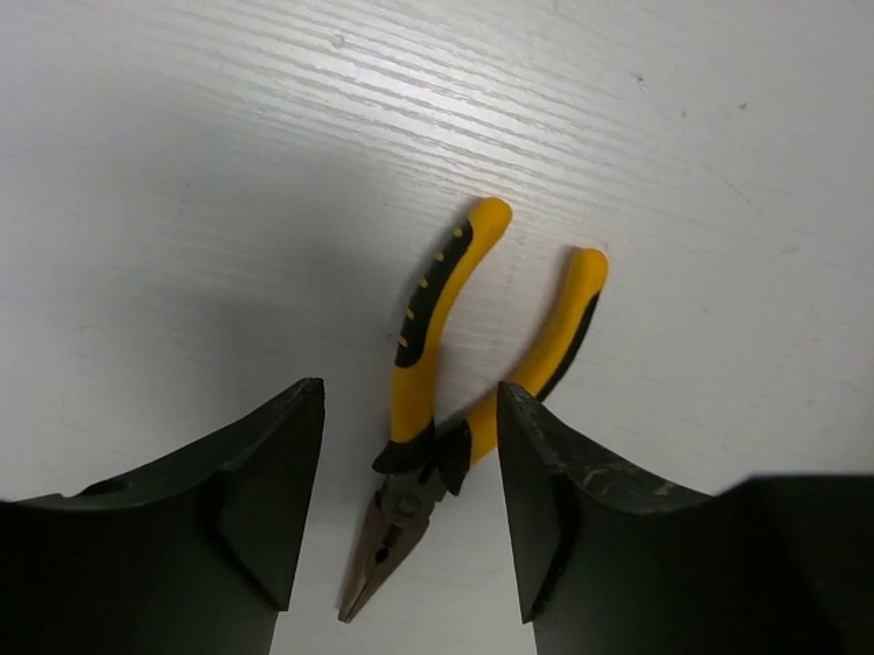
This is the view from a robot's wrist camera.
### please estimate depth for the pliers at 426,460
Somewhere near 7.3 inches.

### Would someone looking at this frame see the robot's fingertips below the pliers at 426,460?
No.

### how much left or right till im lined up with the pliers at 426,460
Around 0.2 inches right.

